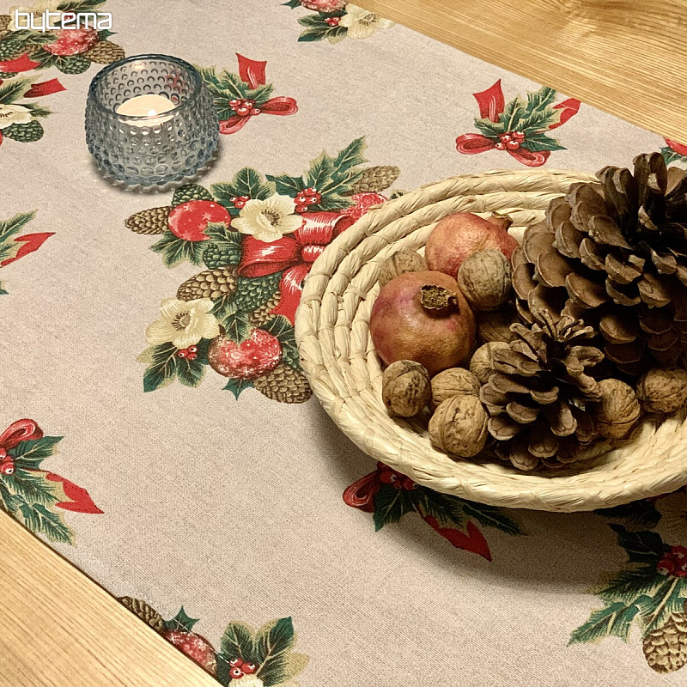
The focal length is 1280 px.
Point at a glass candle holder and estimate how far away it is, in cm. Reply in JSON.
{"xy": [155, 125], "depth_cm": 91.7}
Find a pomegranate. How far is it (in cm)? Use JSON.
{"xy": [422, 321], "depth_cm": 74.6}
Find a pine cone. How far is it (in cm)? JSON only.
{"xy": [543, 392], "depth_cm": 68.3}
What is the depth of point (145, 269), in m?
0.896
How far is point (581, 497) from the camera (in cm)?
66.9
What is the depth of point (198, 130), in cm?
93.9
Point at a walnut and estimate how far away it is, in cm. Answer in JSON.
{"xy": [459, 426], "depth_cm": 70.8}
